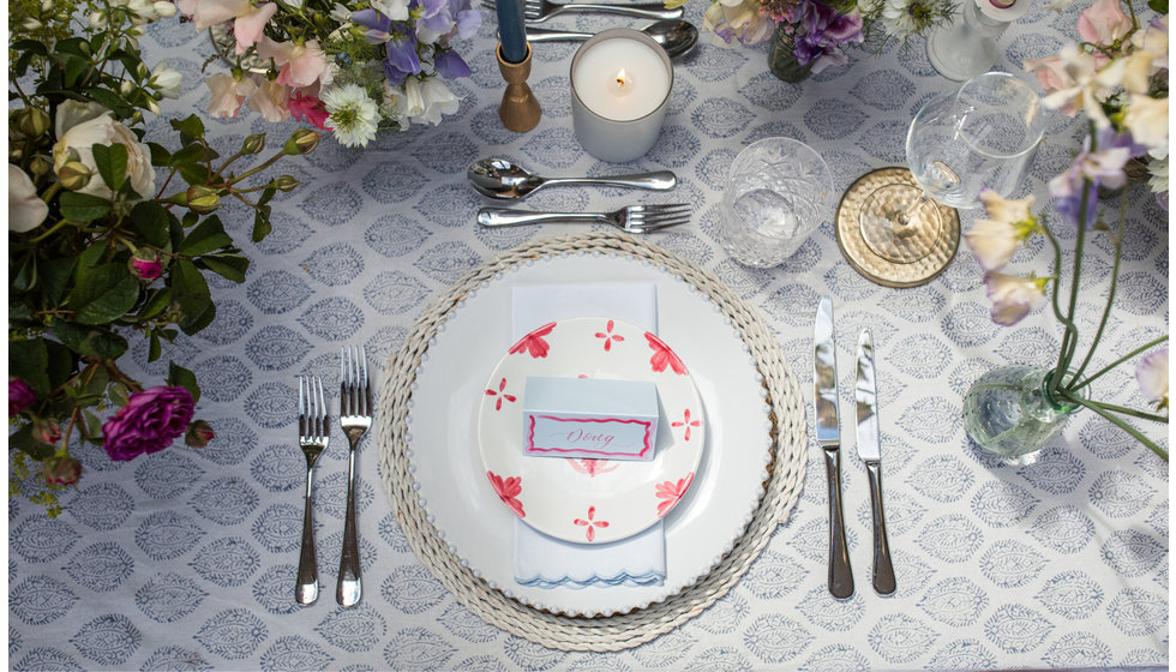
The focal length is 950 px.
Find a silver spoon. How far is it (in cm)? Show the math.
Location: (528, 183)
Edge pixels: (466, 175), (677, 183)
Apparent size = sqrt((677 - 466)^2 + (183 - 175)^2) = 211 px
True size ≈ 17.9 cm
Distance = focal length * true size / apparent size = 950 * 17.9 / 211 = 80.6 cm
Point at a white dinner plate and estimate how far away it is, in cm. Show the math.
Location: (471, 486)
Edge pixels: (409, 425), (769, 439)
Apparent size = sqrt((769 - 409)^2 + (439 - 425)^2) = 360 px
True size ≈ 28.3 cm
Distance = focal length * true size / apparent size = 950 * 28.3 / 360 = 74.7 cm
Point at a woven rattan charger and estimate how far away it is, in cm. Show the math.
Location: (630, 621)
Edge pixels: (389, 498), (803, 423)
Apparent size = sqrt((803 - 389)^2 + (498 - 423)^2) = 421 px
True size ≈ 33.0 cm
Distance = focal length * true size / apparent size = 950 * 33.0 / 421 = 74.5 cm
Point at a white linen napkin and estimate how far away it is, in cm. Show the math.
Location: (552, 551)
Edge pixels: (581, 285), (591, 585)
Apparent size = sqrt((591 - 581)^2 + (585 - 285)^2) = 300 px
True size ≈ 23.0 cm
Distance = focal length * true size / apparent size = 950 * 23.0 / 300 = 72.8 cm
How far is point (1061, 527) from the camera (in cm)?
75.0
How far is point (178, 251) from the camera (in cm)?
62.0
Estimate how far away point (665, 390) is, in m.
0.739
